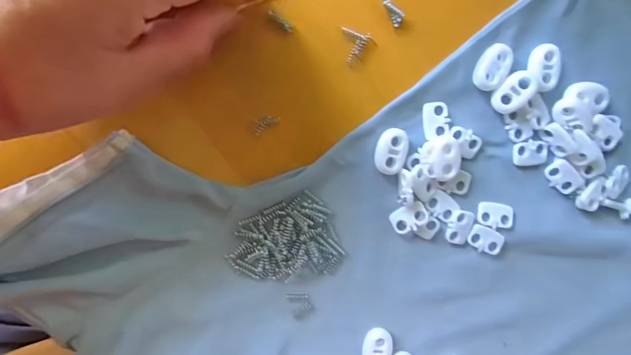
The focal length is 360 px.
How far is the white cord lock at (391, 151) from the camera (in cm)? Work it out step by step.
Endpoints: (392, 127), (392, 175)
True size ≈ 2.3 cm
Size in pixels = 175 - 127 = 48 px
Distance from the camera = focal length * true size / size in pixels = 360 * 2.3 / 48 = 17.2 cm
